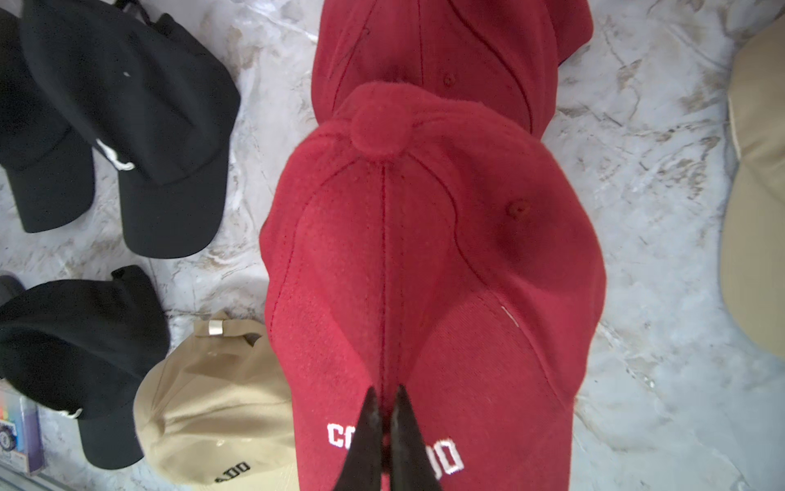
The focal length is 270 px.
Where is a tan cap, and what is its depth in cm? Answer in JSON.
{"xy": [214, 397], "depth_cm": 23.3}
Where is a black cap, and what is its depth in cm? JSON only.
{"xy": [143, 91], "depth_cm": 24.3}
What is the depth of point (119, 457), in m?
0.39
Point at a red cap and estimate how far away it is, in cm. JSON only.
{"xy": [382, 234], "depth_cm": 8.9}
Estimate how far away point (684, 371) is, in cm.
21.9
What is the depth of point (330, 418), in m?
0.11
